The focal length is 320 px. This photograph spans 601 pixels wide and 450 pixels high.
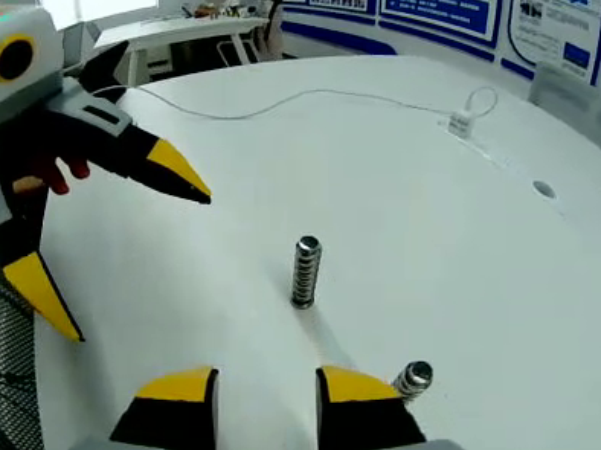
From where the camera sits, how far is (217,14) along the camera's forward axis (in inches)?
88.99

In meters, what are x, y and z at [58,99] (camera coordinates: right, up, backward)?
(-0.149, 0.078, -0.147)

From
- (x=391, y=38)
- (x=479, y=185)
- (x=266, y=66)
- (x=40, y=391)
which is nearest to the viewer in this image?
(x=40, y=391)

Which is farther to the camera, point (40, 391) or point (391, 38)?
point (391, 38)

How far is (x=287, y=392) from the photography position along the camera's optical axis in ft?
0.563

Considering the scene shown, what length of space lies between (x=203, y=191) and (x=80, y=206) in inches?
8.20

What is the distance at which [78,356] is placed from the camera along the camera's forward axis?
0.168 m

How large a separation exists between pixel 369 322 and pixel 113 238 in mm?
228

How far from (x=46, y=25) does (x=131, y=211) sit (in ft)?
0.681

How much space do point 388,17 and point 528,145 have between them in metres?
2.553

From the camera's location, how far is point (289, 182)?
0.334m

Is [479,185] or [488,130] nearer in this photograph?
[479,185]

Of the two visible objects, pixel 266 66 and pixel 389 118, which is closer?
pixel 389 118

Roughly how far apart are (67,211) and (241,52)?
6.606 feet

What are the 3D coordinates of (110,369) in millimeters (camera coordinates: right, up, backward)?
(-120, -96, -166)

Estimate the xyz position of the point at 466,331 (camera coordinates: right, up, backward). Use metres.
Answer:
(0.123, -0.078, -0.205)

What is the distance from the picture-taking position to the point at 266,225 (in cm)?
28.2

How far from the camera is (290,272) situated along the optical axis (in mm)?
243

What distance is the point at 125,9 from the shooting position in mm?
3073

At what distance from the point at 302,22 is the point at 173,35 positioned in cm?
234.7

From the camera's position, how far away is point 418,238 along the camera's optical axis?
0.279 metres

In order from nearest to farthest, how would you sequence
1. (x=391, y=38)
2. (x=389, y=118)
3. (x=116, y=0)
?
(x=389, y=118)
(x=391, y=38)
(x=116, y=0)

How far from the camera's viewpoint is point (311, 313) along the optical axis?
0.710ft
